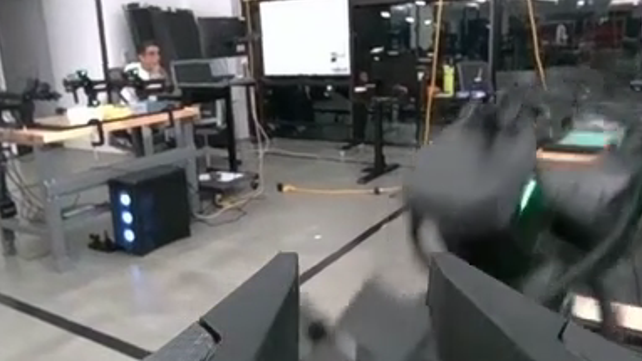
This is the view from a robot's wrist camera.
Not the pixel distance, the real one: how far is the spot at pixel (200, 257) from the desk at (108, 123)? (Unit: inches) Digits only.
36.7
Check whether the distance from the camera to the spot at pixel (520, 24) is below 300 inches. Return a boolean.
True
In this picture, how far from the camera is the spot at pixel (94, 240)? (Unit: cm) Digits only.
333.8
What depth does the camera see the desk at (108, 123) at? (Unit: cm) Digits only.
308.4
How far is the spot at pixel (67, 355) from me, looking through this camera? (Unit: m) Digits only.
2.218
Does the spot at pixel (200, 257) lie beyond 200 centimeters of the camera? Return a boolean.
True
